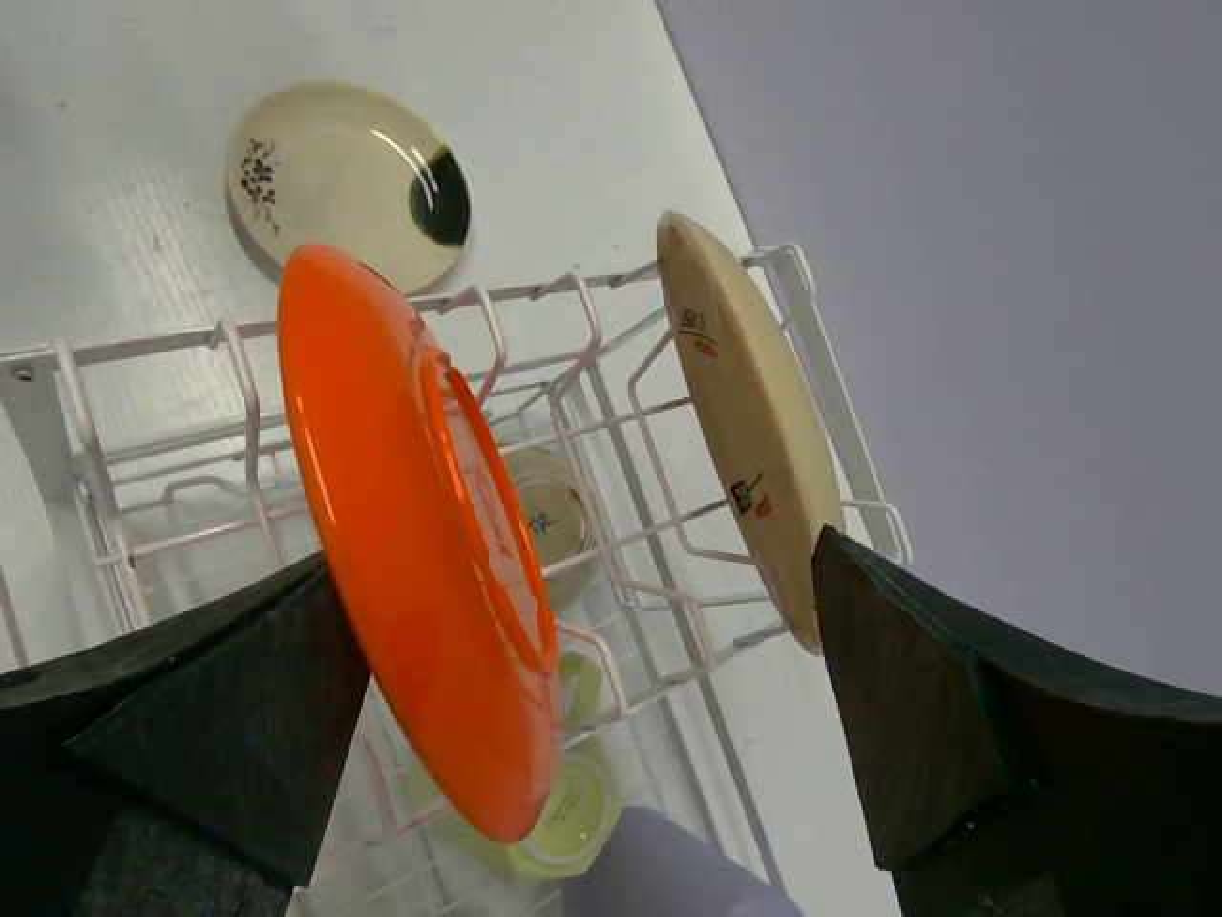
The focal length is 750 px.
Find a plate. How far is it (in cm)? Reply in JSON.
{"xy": [411, 556], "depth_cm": 13.6}
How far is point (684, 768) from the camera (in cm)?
52.9
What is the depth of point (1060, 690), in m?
0.072
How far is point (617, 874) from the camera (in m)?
0.406
